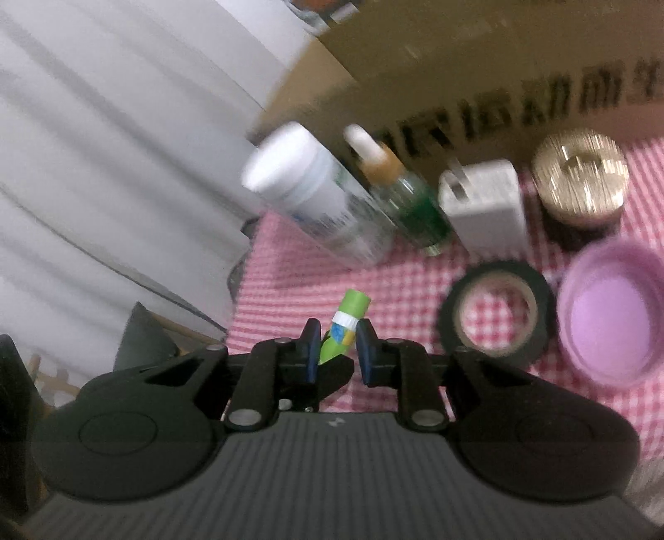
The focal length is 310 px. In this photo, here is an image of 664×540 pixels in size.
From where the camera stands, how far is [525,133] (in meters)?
0.159

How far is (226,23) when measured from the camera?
104.8 cm

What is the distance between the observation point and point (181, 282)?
3.518ft

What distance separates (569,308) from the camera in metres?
0.122

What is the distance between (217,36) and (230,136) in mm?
514

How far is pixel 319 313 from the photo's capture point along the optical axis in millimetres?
249

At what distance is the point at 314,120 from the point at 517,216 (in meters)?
0.134

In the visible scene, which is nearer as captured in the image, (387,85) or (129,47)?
(387,85)

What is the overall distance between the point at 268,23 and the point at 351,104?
5.068ft

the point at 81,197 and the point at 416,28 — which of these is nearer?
the point at 416,28

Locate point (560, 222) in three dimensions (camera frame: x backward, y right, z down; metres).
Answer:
(-0.131, 0.117, -0.018)

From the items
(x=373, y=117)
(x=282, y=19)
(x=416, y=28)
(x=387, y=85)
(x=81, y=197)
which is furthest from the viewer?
(x=282, y=19)

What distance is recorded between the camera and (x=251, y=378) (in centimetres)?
7.3

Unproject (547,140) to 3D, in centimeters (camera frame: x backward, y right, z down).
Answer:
(-15.8, 13.7, -7.5)

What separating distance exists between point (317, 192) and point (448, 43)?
0.111 metres

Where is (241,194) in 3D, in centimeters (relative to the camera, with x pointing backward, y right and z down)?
(-134.3, -43.1, -27.8)

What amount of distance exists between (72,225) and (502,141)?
113.1cm

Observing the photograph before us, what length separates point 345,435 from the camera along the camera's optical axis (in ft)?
0.167

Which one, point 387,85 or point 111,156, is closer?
point 387,85

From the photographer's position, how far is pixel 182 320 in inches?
39.40

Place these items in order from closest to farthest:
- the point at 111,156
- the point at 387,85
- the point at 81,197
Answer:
the point at 387,85, the point at 81,197, the point at 111,156

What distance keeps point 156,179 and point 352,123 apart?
3.672ft

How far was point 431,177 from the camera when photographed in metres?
0.215
